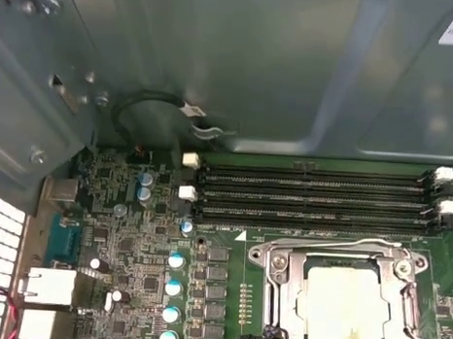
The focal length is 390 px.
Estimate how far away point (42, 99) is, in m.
0.149
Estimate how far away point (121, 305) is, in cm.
21.2
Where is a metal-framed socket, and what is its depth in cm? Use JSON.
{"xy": [284, 293], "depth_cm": 21.0}
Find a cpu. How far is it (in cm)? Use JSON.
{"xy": [342, 311], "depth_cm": 20.5}
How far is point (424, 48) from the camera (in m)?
0.149
